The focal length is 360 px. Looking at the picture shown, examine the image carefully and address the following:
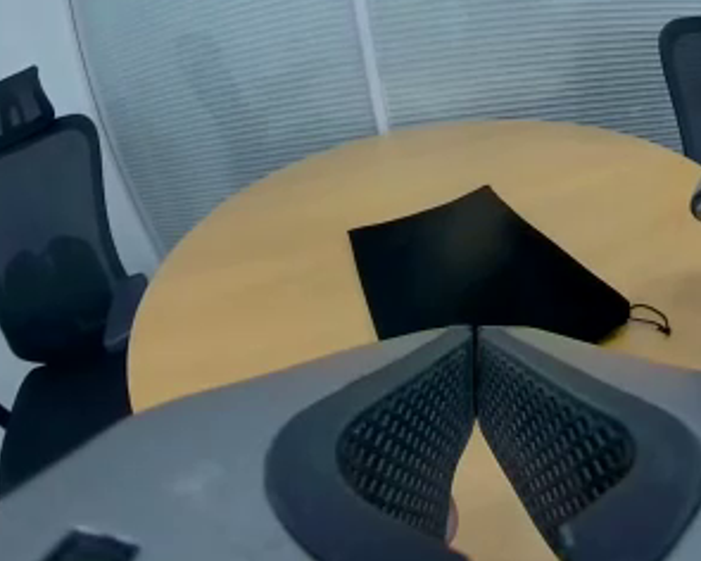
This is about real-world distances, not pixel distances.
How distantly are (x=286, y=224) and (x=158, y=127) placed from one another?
2.915 ft

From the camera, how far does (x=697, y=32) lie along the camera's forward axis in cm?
38.2

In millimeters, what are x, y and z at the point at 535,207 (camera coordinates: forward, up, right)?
(489, 98, 277)

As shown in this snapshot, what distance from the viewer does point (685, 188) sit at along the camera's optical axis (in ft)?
1.30

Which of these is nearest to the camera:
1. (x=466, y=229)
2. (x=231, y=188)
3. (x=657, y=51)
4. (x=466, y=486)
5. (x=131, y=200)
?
(x=466, y=486)

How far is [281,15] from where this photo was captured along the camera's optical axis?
0.84 meters

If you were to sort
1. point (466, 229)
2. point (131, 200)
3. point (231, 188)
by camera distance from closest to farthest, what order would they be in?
point (466, 229), point (231, 188), point (131, 200)

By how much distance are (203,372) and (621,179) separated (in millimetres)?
663

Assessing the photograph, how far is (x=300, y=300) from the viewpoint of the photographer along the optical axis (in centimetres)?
48.5

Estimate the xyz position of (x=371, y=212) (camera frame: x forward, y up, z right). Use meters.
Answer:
(0.612, 0.113, 0.034)

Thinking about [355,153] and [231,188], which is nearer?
[355,153]

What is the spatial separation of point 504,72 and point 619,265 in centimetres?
71.7

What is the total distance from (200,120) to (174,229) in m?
0.52

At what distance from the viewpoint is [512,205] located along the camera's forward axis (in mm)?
509

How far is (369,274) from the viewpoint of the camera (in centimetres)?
48.0

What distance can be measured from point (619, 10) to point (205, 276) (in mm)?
1151

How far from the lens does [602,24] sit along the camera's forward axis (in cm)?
62.3

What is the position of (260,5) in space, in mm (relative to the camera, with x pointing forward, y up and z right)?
(839, 731, -307)

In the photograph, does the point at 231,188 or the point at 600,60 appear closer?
the point at 600,60

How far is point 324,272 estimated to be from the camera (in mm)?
519

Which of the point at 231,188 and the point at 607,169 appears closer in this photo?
the point at 607,169

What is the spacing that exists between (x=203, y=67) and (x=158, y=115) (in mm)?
274

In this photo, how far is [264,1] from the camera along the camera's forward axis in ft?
2.71
